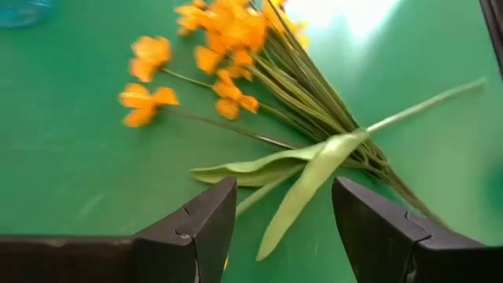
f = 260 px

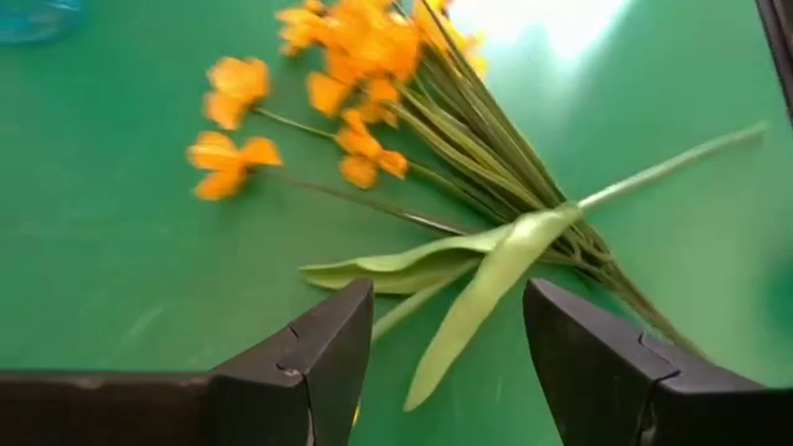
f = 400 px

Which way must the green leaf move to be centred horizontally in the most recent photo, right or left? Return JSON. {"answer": "left"}
